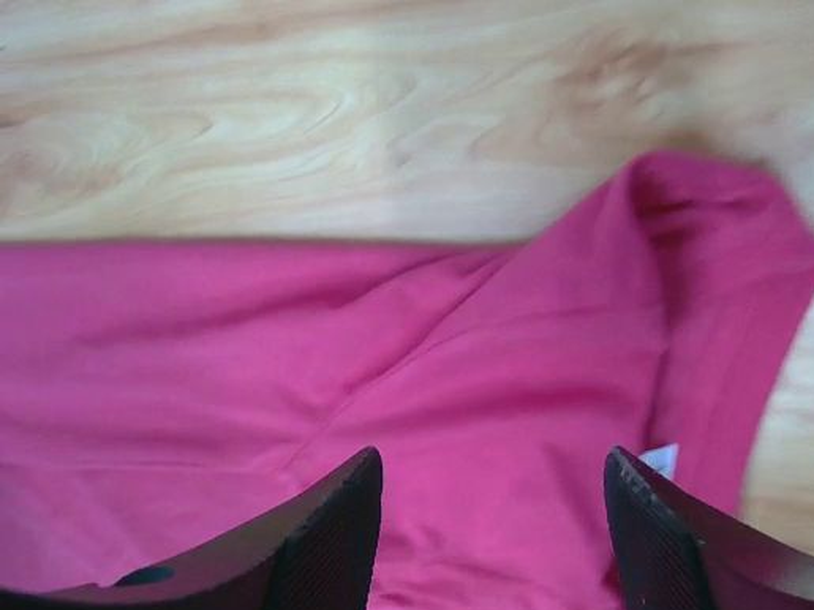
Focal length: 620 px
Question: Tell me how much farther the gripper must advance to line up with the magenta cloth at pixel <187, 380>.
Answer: 0.113 metres

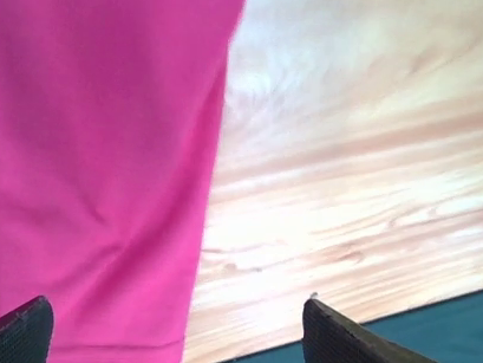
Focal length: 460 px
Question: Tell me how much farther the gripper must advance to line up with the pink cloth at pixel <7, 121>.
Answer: 0.078 metres

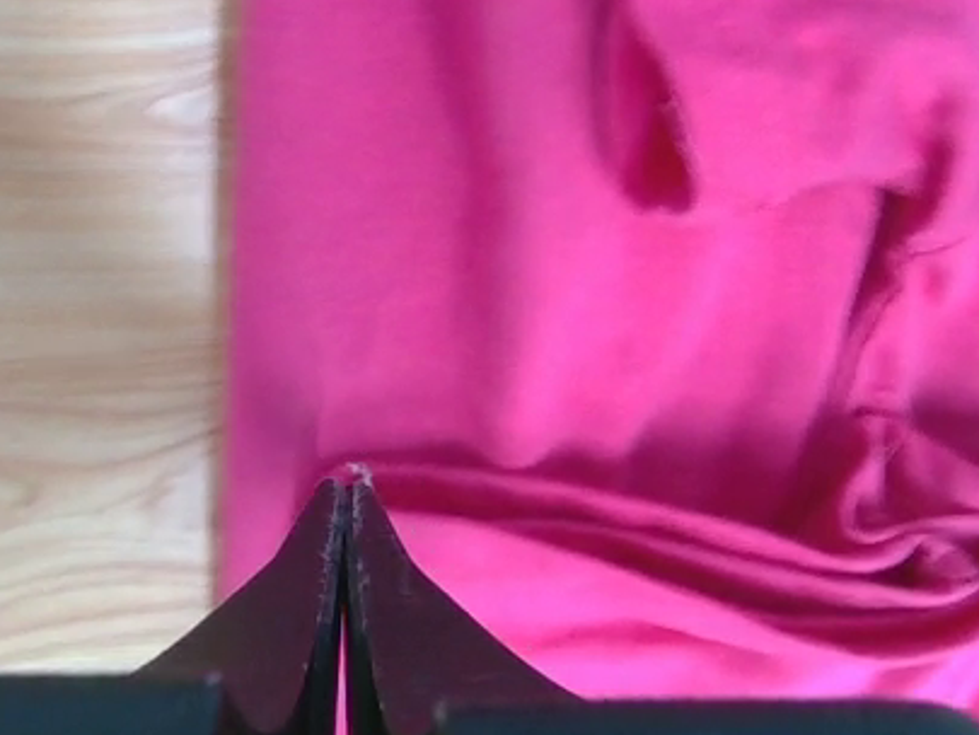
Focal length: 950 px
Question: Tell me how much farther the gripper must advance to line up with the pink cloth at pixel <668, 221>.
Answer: 0.038 metres

